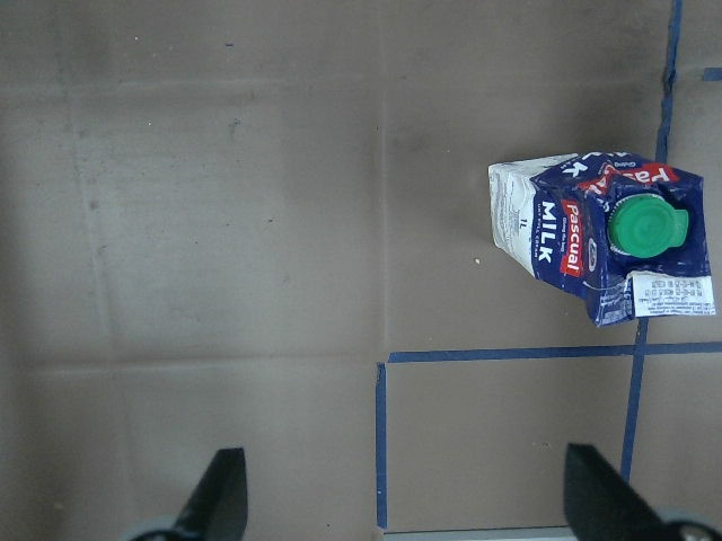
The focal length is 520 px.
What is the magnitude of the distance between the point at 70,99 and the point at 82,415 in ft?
0.93

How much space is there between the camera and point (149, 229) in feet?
1.47

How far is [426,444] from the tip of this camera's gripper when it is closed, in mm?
359

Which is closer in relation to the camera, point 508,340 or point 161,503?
point 508,340

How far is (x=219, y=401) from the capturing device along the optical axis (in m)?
0.49

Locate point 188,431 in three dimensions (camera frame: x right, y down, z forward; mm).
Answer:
(-164, 151, 494)

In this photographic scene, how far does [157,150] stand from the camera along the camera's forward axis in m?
0.43

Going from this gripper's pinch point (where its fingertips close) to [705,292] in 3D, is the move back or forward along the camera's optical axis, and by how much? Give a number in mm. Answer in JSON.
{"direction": "forward", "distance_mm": 105}

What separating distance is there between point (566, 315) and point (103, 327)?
414 mm

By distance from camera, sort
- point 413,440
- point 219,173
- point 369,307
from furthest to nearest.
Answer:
point 413,440 → point 369,307 → point 219,173

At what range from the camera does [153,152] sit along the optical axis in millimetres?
433

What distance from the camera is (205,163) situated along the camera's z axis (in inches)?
17.13

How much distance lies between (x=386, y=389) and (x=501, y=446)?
0.13 metres

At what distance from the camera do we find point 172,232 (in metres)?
0.45

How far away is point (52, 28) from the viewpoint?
0.41 metres

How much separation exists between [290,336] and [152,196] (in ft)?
0.55

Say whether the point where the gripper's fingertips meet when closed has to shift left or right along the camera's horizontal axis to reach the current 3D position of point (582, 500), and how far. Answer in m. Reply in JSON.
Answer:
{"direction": "right", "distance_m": 0.044}

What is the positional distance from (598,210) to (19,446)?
1.774 ft

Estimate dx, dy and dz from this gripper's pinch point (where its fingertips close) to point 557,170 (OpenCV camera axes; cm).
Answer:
(10.6, -11.8, 15.9)

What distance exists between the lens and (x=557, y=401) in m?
0.49

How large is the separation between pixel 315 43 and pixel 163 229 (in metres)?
0.20

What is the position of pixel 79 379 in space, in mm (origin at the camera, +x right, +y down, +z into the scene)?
(-260, 100, 480)

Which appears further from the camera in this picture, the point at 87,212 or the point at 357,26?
the point at 87,212

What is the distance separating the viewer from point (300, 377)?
481 mm

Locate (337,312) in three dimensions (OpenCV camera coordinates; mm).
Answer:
(-23, 38, 467)

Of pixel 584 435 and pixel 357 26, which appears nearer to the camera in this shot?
pixel 357 26

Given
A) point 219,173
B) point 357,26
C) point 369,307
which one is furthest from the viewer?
point 369,307
